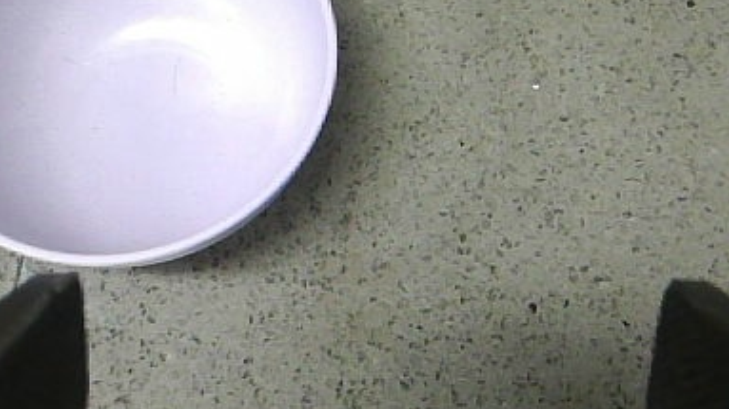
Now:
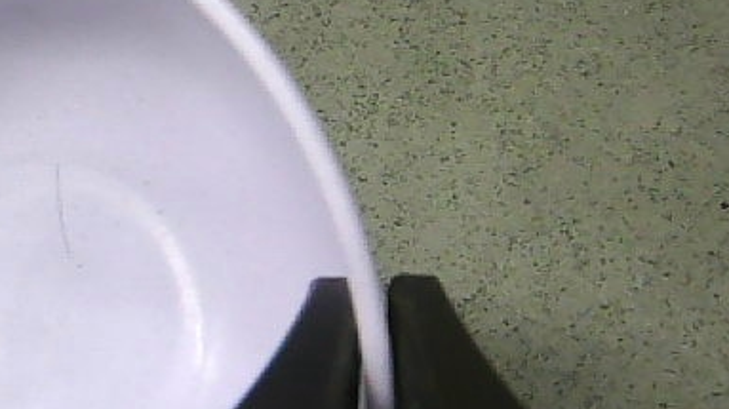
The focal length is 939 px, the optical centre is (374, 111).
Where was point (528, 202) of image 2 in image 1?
[481, 15]
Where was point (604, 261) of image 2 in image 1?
[563, 71]
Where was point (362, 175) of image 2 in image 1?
out of view
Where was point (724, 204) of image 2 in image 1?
[690, 2]
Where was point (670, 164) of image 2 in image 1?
out of view
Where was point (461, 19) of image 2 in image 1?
out of view
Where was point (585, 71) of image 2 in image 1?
out of view
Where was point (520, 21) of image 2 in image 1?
out of view
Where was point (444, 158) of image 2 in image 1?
out of view
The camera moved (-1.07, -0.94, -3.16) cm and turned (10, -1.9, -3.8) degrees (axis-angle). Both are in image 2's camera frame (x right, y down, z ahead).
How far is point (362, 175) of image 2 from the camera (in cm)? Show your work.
Same point in image 1: out of view, so can't triangulate
Depth by eye ≈ 40.1 cm
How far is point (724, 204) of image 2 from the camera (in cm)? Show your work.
Same point in image 1: (690, 2)
Lens distortion: small
With the camera's turn undone = (690, 2) rotated by (-10, 1.9, 3.8) degrees = (725, 188)
Parallax in y = 188 − 204 = -16 px
Pixels from centre = 188 − 111 = 77 px
Depth = (focal length × move down − pixels from centre × move ahead) ÷ parallax = (939 × (-0.94) − 77 × (-3.16)) ÷ (-16) = (-882.66 − (-243.32)) ÷ (-16) = -639.34 ÷ (-16) = 40.0 cm
